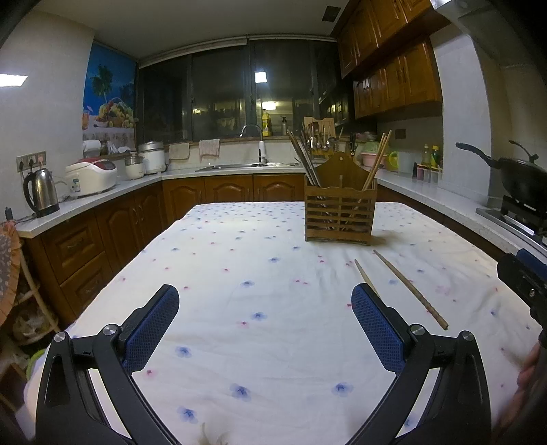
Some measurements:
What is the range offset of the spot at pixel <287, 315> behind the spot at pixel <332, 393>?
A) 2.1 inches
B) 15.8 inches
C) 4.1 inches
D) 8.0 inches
C
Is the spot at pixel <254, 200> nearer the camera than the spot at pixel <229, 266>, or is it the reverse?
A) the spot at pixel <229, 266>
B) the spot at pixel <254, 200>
A
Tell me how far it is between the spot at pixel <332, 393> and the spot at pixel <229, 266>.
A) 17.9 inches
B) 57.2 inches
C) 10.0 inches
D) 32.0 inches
C
